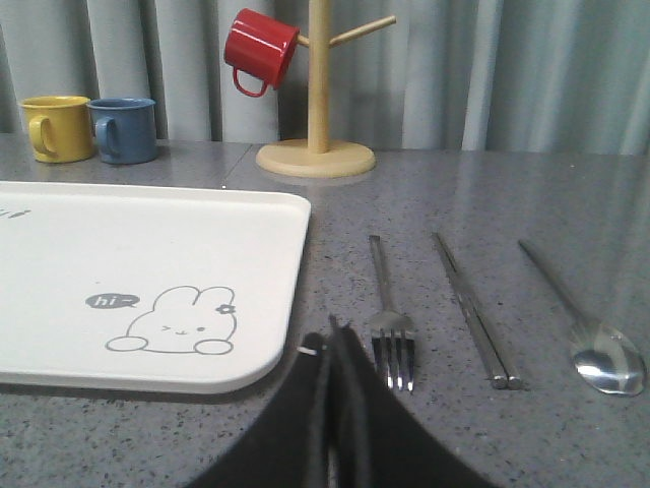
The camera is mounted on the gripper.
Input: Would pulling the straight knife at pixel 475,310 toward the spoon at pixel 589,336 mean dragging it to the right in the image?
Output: yes
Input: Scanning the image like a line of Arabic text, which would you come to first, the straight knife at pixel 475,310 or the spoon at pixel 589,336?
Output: the spoon
